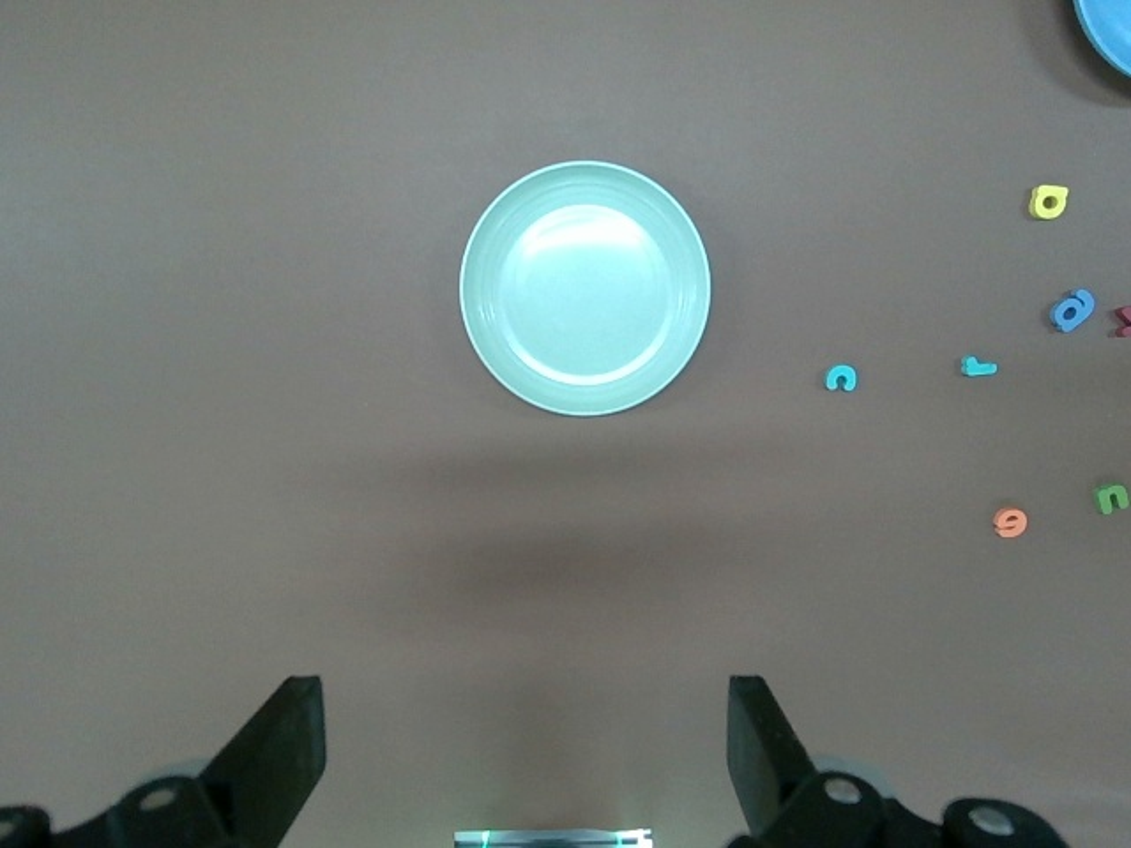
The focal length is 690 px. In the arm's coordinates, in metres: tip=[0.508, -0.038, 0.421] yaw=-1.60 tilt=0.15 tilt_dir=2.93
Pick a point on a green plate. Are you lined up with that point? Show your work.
Green plate: pixel (584, 288)
Spot straight below the gripper: (571, 391)
Gap right in the picture ~ 0.012 m
Gap up in the picture ~ 0.082 m
Picture right, in the arm's axes = (cos(yaw), sin(yaw)) = (cos(-1.60), sin(-1.60)) = (-0.029, -1.000)
Picture up, in the arm's axes = (-sin(yaw), cos(yaw)) = (1.000, -0.029)
Move = gap right * picture right + gap up * picture up = 0.012 * (-0.029, -1.000) + 0.082 * (1.000, -0.029) = (0.082, -0.014) m
Goal = tip + move = (0.508, -0.038) + (0.082, -0.014) = (0.590, -0.052) m
Length of the move = sqrt(0.082**2 + (-0.014)**2) = 0.083 m
Lined up (within 0.02 m)? 0.083 >= 0.02, so no
